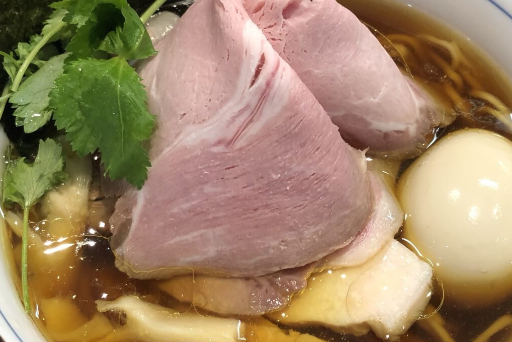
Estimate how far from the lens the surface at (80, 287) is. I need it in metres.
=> About 0.285 m.
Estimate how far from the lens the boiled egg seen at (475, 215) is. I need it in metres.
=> About 0.287 m.
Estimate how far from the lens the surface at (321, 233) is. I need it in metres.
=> About 0.274 m.
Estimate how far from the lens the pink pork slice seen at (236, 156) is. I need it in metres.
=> About 0.261 m.
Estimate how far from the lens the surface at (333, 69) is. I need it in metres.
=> About 0.284 m.
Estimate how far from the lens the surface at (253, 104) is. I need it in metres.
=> About 0.258 m.
